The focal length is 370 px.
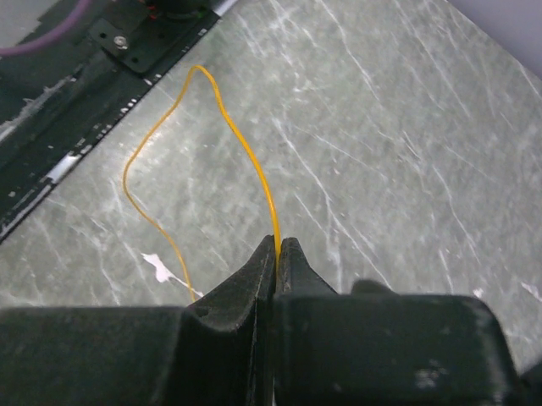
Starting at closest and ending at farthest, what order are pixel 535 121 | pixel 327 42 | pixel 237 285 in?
pixel 237 285, pixel 327 42, pixel 535 121

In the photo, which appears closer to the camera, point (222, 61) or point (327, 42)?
point (222, 61)

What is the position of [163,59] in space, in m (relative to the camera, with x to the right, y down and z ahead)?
(-0.115, -0.154, 0.401)

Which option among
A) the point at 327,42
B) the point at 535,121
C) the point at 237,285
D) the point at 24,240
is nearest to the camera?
the point at 237,285

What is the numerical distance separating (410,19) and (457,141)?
0.176 m

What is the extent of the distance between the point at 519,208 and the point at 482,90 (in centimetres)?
16.5

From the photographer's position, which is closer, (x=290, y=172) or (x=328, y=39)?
(x=290, y=172)

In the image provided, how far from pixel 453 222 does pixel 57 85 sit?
1.499 ft

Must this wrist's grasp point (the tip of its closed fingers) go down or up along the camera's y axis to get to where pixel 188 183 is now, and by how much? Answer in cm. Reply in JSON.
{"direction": "up", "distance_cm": 3.8}

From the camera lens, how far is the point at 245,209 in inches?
15.30

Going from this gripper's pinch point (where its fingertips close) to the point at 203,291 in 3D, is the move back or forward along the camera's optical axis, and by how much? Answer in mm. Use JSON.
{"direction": "forward", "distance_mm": 217}

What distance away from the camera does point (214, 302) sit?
83 millimetres

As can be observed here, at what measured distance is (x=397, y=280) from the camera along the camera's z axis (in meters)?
0.404

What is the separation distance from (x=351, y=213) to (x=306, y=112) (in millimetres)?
127

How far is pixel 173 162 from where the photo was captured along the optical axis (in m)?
0.385

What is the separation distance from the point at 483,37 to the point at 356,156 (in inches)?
11.00

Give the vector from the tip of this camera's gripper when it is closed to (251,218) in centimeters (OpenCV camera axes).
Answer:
(-2.5, -0.2, 23.8)

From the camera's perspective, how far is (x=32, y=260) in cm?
34.6

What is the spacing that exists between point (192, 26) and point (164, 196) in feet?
0.632

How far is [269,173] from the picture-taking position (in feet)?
1.314

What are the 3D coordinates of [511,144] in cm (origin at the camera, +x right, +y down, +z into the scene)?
(32.1, -7.9, 46.8)

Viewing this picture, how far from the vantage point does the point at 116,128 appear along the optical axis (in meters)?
0.381

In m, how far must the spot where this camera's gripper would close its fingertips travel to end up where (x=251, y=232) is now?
0.237

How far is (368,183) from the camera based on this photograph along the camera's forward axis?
41.9 cm

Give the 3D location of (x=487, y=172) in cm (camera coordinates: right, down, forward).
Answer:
(27.8, -3.9, 45.2)

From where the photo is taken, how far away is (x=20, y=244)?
0.346m

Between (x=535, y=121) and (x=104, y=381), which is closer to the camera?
(x=104, y=381)
